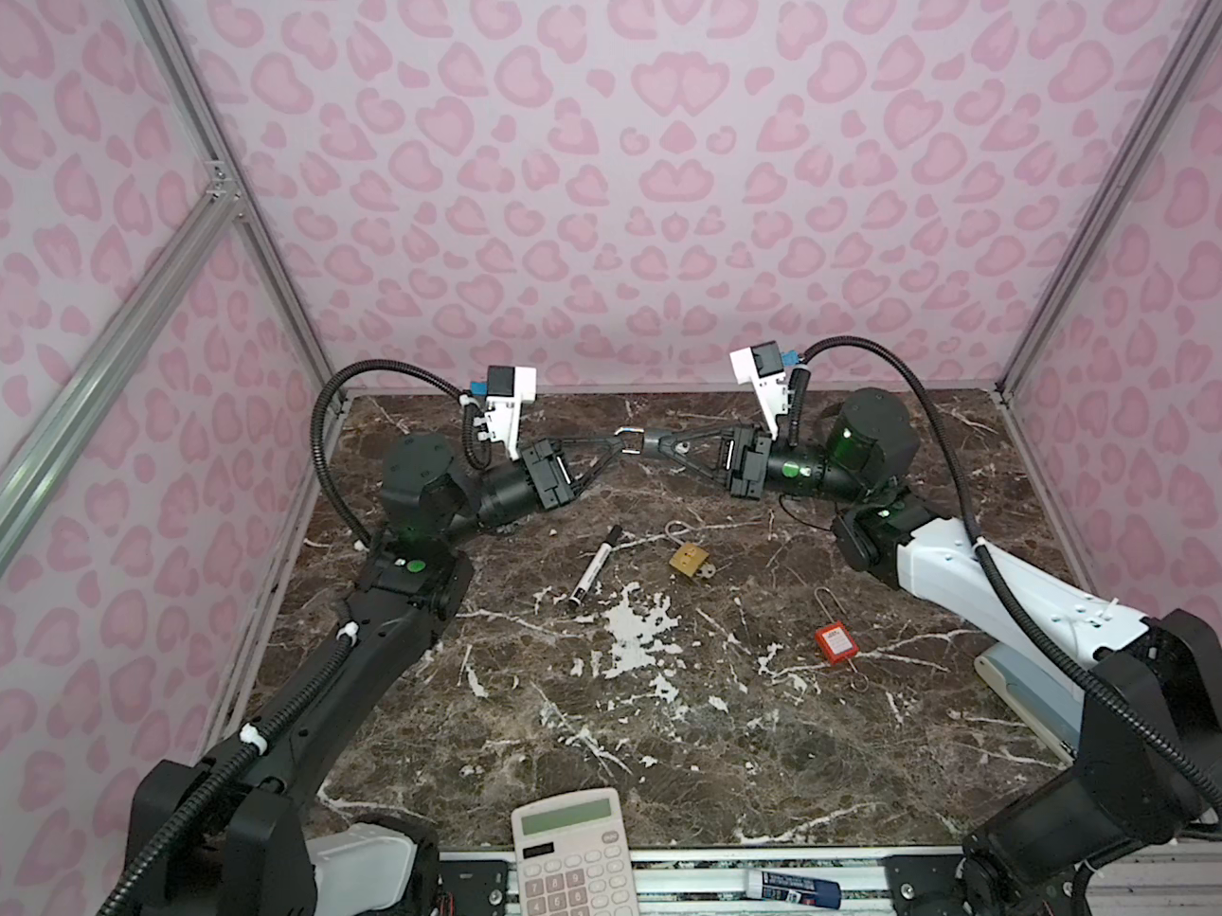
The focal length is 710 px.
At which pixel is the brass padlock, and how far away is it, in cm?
(690, 558), 100.1 cm
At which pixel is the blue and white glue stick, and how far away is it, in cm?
(781, 888), 73.6 cm
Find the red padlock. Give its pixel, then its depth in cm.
(835, 641), 92.0 cm
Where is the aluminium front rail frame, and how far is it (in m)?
(1209, 911), 0.739 m
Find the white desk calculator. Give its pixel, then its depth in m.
(576, 893), 0.733 m
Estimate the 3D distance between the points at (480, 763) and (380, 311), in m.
0.710
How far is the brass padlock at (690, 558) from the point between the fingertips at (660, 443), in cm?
34.5
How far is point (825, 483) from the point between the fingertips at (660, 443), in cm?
16.2
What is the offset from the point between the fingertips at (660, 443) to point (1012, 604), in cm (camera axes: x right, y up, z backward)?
24.0, -11.5, 20.1
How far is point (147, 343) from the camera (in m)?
0.764
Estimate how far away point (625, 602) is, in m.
0.970
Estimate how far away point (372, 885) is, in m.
0.590
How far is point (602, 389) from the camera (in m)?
1.228
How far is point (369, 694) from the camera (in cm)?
52.1
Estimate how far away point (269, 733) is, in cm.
45.1
